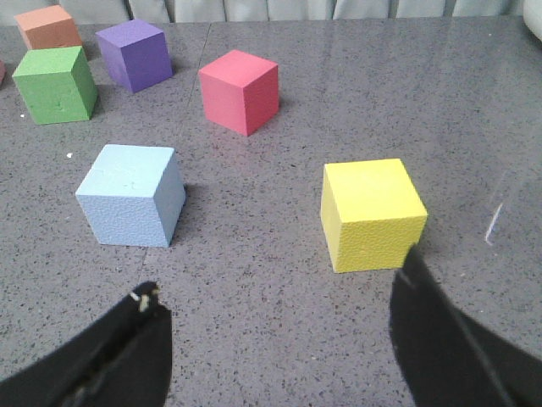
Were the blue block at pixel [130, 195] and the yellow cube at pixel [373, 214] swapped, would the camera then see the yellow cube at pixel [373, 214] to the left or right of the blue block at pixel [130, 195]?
left
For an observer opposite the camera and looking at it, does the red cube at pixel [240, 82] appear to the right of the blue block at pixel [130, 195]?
no
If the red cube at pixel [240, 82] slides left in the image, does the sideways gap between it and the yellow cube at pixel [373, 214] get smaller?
no
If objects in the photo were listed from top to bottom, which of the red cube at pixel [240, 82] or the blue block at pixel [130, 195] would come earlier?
the red cube
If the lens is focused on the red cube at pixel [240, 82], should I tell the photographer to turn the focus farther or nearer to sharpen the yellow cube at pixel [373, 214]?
nearer
